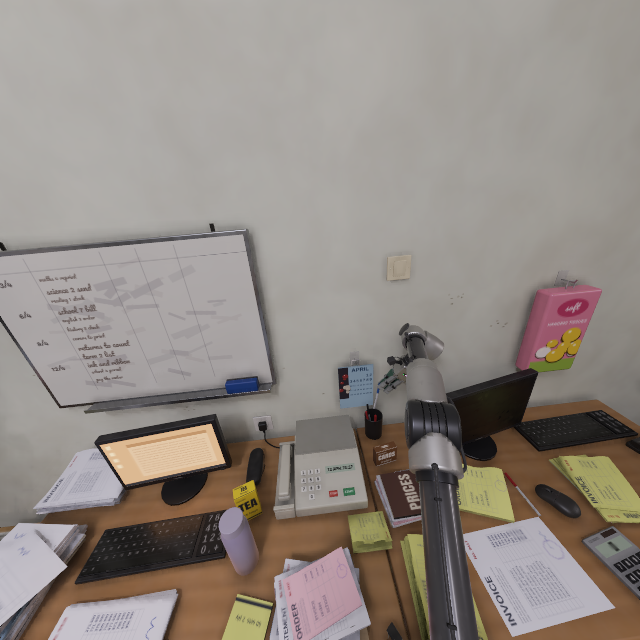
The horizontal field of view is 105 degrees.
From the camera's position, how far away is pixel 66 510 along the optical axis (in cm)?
92.1

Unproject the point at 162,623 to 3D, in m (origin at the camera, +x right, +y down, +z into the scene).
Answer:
(-0.402, 0.775, 0.623)

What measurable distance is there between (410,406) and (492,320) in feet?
2.34

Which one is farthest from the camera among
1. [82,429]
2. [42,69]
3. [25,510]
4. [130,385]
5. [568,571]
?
[25,510]

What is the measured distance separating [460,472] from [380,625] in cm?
51.3

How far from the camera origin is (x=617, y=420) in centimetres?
105.8

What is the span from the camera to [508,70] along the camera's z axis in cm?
67.6

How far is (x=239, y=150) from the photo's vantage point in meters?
0.71

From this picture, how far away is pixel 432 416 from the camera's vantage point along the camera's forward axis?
51.0cm

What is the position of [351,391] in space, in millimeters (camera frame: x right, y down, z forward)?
(138, 314, 1069)

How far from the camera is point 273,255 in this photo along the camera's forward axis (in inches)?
32.75

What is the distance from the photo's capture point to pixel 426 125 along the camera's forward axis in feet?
2.34

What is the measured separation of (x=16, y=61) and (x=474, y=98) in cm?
119.3

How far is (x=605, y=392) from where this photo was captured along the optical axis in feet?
3.99

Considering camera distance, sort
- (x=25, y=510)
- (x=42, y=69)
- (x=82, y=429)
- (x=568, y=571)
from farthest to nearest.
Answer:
1. (x=25, y=510)
2. (x=82, y=429)
3. (x=568, y=571)
4. (x=42, y=69)

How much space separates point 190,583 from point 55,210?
3.848 ft

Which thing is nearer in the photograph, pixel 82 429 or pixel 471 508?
pixel 471 508

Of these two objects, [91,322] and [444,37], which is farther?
[91,322]

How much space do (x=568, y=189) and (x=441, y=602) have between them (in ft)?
3.83

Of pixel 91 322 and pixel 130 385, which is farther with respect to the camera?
pixel 130 385

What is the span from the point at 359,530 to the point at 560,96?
1429 millimetres

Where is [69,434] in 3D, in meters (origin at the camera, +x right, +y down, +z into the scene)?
(-1.110, 0.507, 1.080)

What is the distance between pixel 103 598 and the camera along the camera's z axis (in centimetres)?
69.4
